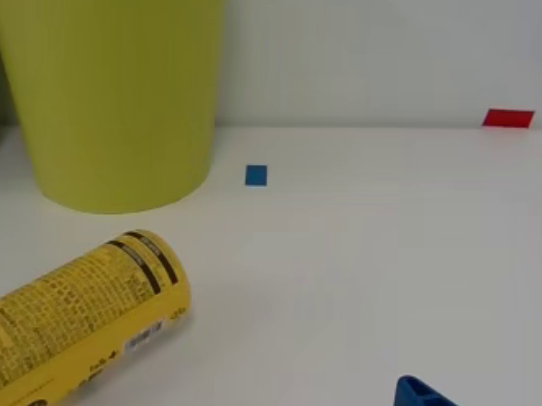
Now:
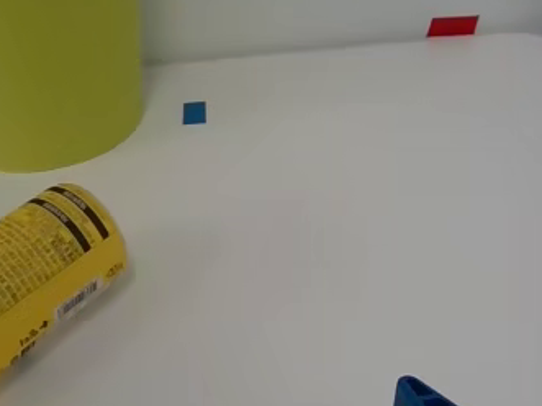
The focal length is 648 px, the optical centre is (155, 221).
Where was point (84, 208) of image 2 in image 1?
[158, 254]
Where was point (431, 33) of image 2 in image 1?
[487, 123]
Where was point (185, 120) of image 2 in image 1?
[247, 181]
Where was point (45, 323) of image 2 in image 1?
[113, 353]
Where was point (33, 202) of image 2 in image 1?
[112, 243]
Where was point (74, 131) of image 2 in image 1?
[146, 181]
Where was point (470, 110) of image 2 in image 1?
[520, 200]
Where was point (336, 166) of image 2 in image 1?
[387, 239]
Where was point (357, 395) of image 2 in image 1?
out of view
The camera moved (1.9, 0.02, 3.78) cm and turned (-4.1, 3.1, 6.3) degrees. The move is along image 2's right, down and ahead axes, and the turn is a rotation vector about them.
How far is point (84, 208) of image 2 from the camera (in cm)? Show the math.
Same point in image 1: (158, 254)
Lens distortion: small
With the camera's turn undone = (158, 254) rotated by (4.1, -3.1, -6.3) degrees = (124, 209)
Parallax in x = 124 - 84 = 40 px
Pixels from centre = 124 - 155 = -31 px
Depth = (focal length * move right - pixels from centre * move ahead) / parallax = (648 * 1.9 - (-31) * 3.78) / 40 = (1231.2 - (-117.18)) / 40 = 1348.38 / 40 = 33.7 cm
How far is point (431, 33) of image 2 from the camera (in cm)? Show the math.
Same point in image 1: (487, 123)
Lens distortion: small
With the camera's turn undone = (487, 123) rotated by (4.1, -3.1, -6.3) degrees = (434, 44)
Parallax in y = 44 - 33 = 11 px
Pixels from centre = 44 - 221 = -177 px
Depth = (focal length * move down - pixels from centre * move ahead) / parallax = (648 * 0.02 - (-177) * 3.78) / 11 = (12.96 - (-669.06)) / 11 = 682.02 / 11 = 62.0 cm
